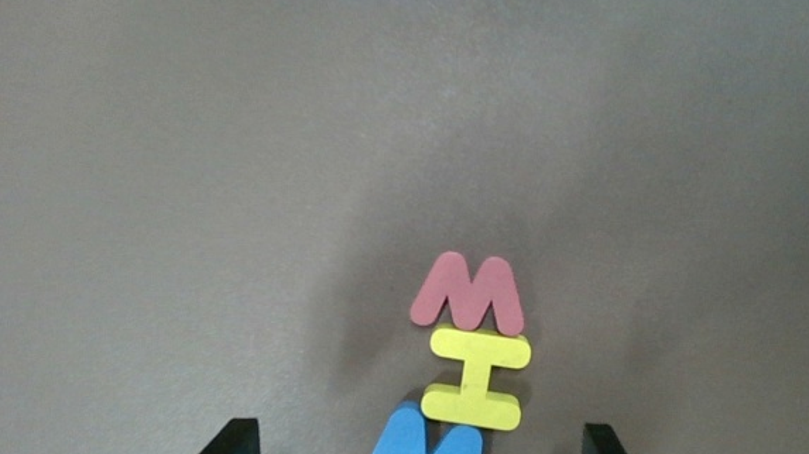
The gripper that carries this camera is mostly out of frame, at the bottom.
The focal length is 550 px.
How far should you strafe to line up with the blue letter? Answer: left by 0.3 inches
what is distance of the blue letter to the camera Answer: 6.8 inches
